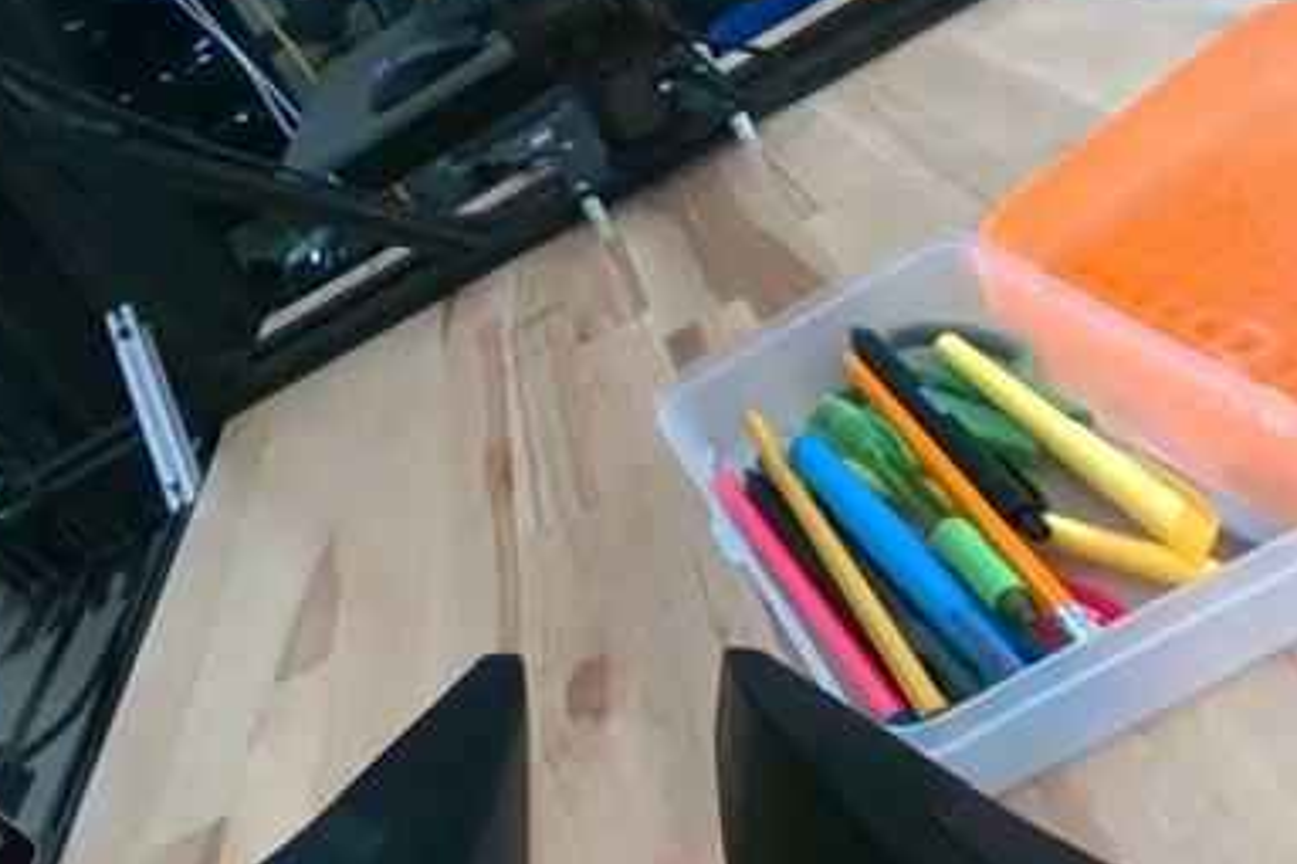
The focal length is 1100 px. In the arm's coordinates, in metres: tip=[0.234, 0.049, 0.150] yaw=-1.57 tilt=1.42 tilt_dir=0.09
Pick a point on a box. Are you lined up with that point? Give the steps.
Box: pixel (1034, 540)
Going straight down, the gripper lands: below the picture
Gap right in the picture: about 0.067 m
Gap up in the picture: about 0.173 m
Picture right, in the arm's axes = (cos(yaw), sin(yaw)) = (cos(-1.57), sin(-1.57)) = (0.001, -1.000)
Picture up, in the arm's axes = (-sin(yaw), cos(yaw)) = (1.000, 0.001)
Move = gap right * picture right + gap up * picture up = 0.067 * (0.001, -1.000) + 0.173 * (1.000, 0.001) = (0.173, -0.067) m
Goal = tip + move = (0.234, 0.049) + (0.173, -0.067) = (0.407, -0.018) m
Length of the move = sqrt(0.173^2 + (-0.067)^2) = 0.186 m
Lined up (within 0.02 m)? 0.186 >= 0.02, so no
